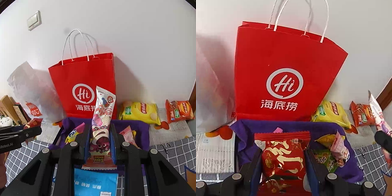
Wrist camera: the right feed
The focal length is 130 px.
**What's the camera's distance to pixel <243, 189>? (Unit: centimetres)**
5.7 centimetres.

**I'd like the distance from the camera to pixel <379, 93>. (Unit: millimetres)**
590 millimetres.

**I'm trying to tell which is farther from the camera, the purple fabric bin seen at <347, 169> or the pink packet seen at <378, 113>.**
The purple fabric bin.

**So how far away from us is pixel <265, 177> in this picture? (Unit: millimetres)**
85 millimetres.

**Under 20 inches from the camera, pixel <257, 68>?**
Yes.

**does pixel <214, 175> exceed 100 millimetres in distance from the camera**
Yes.

